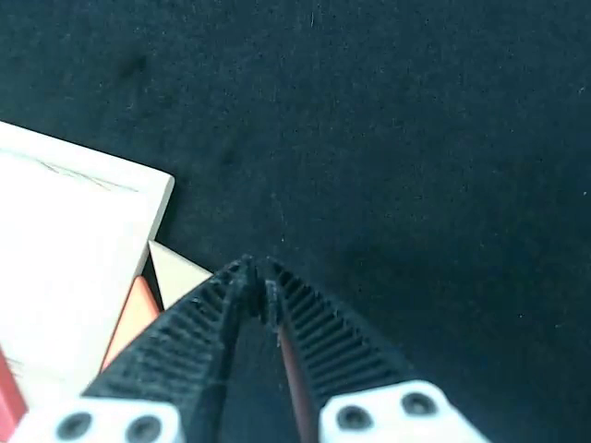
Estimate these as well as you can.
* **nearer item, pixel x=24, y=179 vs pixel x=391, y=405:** pixel x=391, y=405
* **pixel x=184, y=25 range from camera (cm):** 18
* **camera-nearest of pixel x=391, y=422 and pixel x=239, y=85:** pixel x=391, y=422
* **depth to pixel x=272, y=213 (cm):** 18
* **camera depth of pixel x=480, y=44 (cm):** 19
